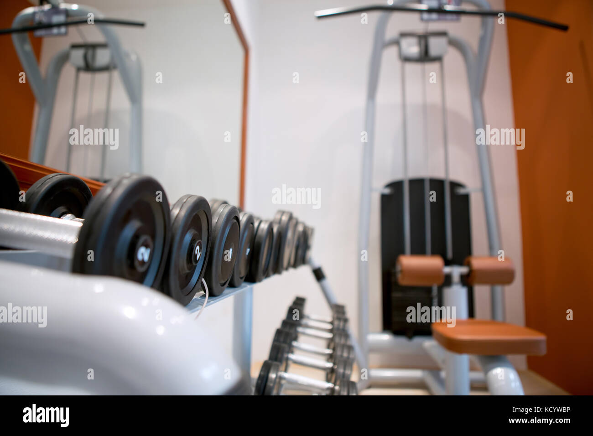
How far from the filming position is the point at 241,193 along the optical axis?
2059mm

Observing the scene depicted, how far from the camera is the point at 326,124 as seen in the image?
264cm

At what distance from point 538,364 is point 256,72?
9.69ft

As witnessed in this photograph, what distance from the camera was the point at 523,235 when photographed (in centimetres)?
242

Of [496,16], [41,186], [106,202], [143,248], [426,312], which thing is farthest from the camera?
[426,312]

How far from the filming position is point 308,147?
2.63 m

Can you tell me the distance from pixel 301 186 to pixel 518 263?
1.74 metres

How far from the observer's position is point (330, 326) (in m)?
1.40

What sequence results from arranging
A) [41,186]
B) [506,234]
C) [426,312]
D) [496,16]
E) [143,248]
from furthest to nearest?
[506,234], [426,312], [496,16], [41,186], [143,248]

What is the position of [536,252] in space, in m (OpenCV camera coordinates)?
(1.67, 0.24, 2.26)

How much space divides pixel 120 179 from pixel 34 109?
1.87ft

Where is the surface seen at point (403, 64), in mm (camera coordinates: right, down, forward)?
(812, -1164, 2449)

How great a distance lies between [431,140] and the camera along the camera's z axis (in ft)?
8.29

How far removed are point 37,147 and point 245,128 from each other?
156cm

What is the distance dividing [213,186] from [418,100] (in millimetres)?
1831

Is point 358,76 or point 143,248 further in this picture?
point 358,76

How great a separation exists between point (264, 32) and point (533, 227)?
2571 mm

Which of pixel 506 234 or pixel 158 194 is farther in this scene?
pixel 506 234

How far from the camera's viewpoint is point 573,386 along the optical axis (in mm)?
1842

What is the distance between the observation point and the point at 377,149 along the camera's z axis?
2576mm

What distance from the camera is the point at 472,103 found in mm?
2088

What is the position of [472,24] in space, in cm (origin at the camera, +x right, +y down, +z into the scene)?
(143, -157, 262)

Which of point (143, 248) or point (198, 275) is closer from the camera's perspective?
point (143, 248)
